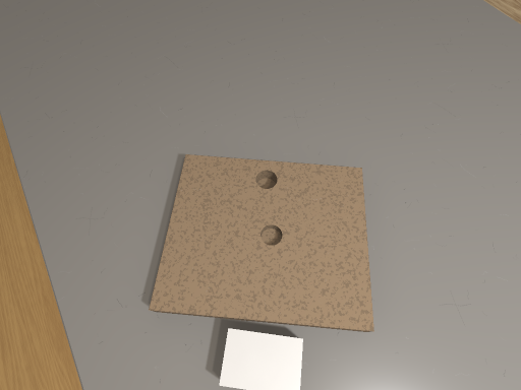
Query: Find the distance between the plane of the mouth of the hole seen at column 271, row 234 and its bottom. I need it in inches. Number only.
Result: 0.4
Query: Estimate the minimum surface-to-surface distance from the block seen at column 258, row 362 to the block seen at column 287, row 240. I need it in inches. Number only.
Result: 0.3
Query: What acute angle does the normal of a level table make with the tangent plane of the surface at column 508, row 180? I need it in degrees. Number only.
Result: 90
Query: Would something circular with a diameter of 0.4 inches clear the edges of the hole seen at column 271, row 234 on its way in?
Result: yep
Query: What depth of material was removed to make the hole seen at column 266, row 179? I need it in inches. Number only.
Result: 0.6
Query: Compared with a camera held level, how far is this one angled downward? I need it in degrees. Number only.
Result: 64
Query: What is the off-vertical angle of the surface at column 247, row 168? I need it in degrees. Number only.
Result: 90
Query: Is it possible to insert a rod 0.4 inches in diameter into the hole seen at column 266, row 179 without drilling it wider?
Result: yep
